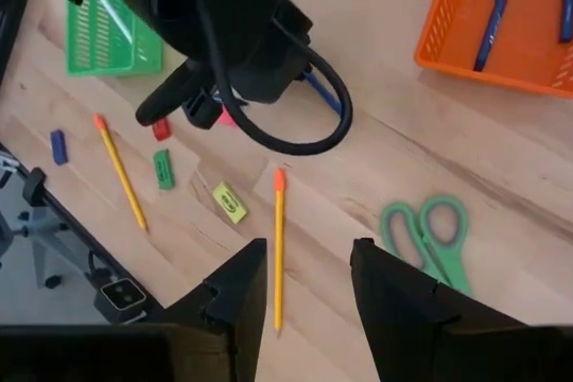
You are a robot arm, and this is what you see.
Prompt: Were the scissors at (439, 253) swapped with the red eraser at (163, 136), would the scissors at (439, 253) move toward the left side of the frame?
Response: yes

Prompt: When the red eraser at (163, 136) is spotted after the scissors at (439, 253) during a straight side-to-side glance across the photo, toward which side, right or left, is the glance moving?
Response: left

